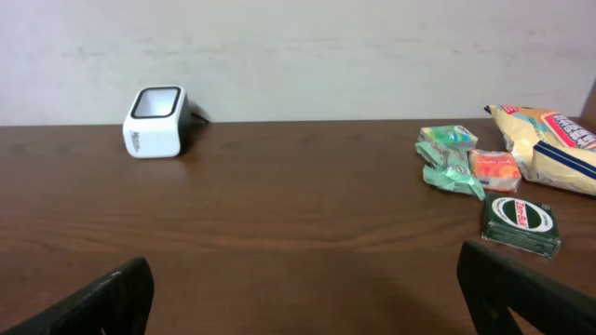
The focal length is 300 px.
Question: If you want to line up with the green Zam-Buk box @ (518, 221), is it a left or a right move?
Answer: Right, I think.

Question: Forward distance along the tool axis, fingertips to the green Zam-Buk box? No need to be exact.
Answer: Still 19 cm.

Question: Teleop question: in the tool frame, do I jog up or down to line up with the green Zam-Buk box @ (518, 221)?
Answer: Move the gripper down.

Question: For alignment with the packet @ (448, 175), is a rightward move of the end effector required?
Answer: Yes

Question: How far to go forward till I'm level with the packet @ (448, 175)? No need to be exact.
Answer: Approx. 27 cm.

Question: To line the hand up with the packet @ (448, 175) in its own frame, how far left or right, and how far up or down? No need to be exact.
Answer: You'd move 19 cm to the right and 10 cm down.

